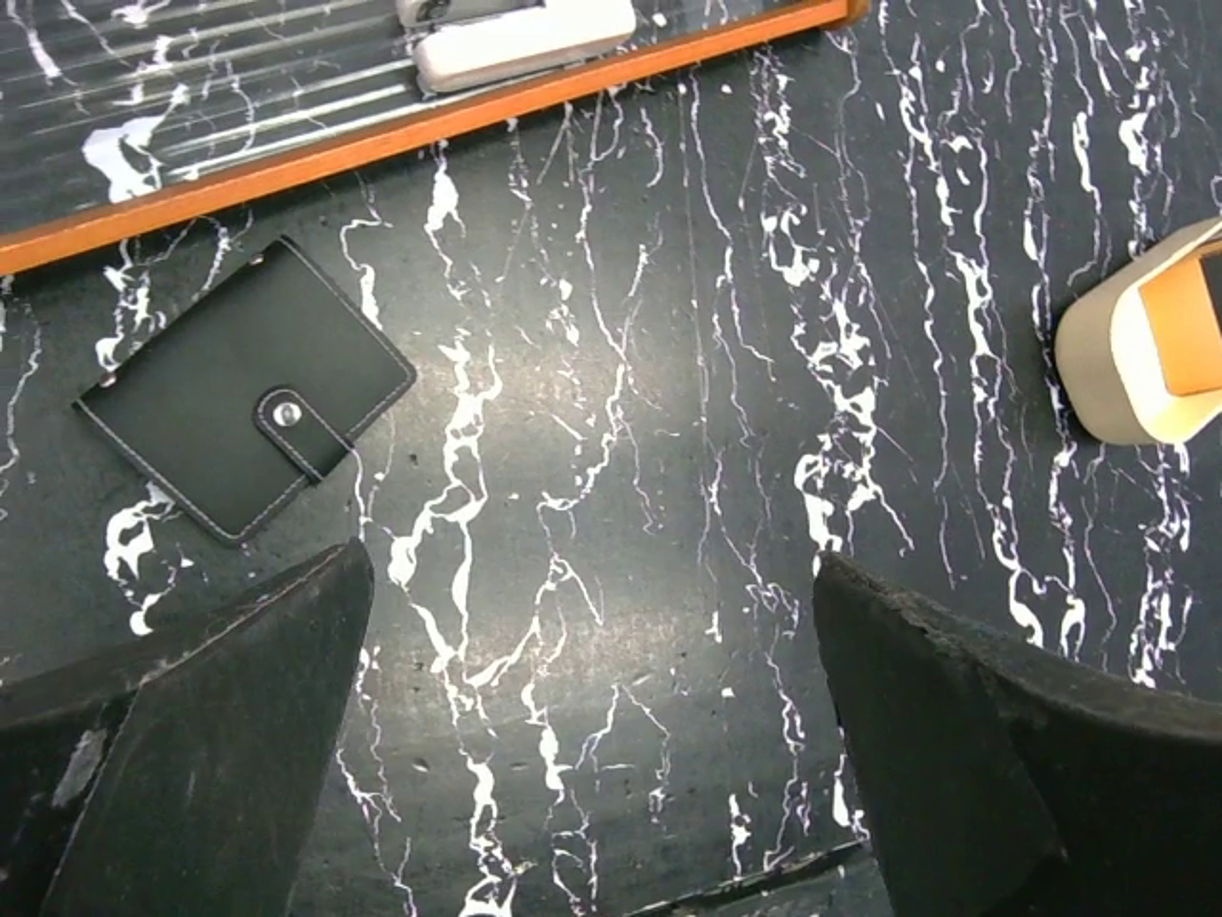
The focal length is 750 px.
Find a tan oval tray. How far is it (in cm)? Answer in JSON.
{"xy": [1098, 352], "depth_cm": 43.9}
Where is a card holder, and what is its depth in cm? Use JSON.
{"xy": [245, 409], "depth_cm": 29.2}
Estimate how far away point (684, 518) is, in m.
0.38
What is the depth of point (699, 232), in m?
0.38
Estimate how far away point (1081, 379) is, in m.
0.46
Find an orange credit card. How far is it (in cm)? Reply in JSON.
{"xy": [1188, 331], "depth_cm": 48.5}
